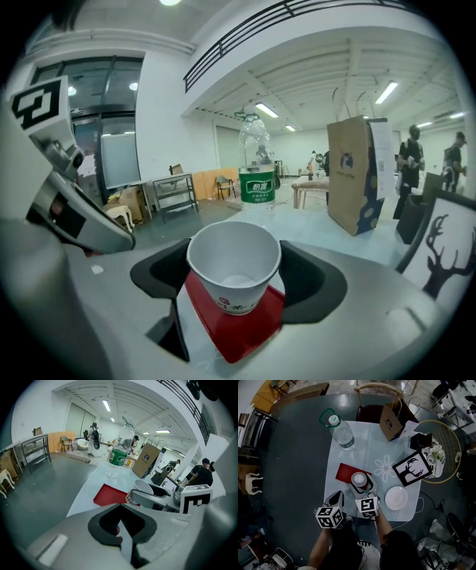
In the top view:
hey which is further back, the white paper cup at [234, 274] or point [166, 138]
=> point [166, 138]
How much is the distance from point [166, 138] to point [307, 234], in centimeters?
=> 324.7
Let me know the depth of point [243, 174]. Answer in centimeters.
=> 26.0
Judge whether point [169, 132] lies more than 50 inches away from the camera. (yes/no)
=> yes
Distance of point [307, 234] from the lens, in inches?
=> 9.5
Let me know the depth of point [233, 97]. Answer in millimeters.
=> 2437
